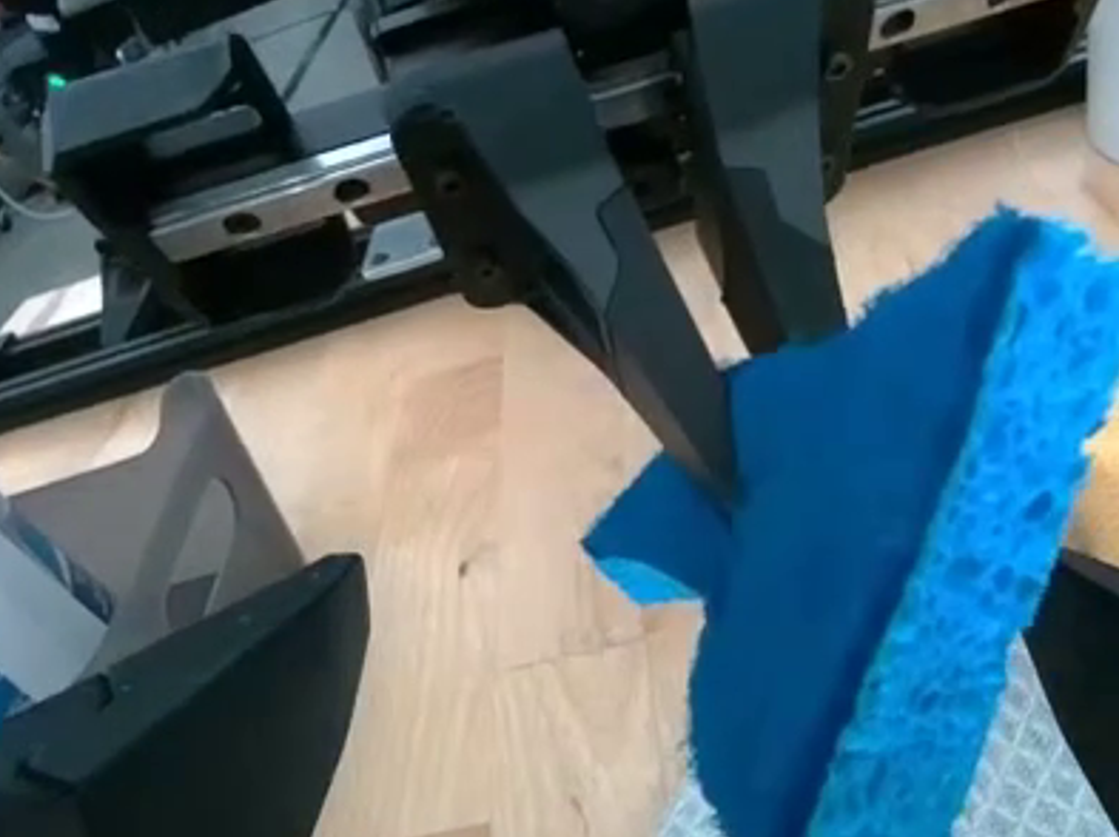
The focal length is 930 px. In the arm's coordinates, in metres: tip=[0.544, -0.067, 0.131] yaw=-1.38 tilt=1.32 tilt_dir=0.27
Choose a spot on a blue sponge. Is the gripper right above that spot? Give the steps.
Blue sponge: at (864, 570)
Going straight down, the gripper lands at: (699, 616)
Gap right in the image ≈ 0.018 m
Gap up in the image ≈ -0.016 m, ignoring height (the point only appears above the landing spot because of the viewpoint)
Image right, in the arm's axes = (cos(yaw), sin(yaw)) = (cos(-1.38), sin(-1.38)) = (0.190, -0.982)
Image up, in the arm's axes = (-sin(yaw), cos(yaw)) = (0.982, 0.190)
Move = gap right × image right + gap up × image up = 0.018 × (0.190, -0.982) + (-0.016) × (0.982, 0.190) = (-0.012, -0.021) m
New position = tip + move = (0.544, -0.067) + (-0.012, -0.021) = (0.532, -0.088) m
Distance to move = √((-0.012)² + (-0.021)²) = 0.024 m
Lined up (within 0.02 m)? 0.024 ≥ 0.02, so no
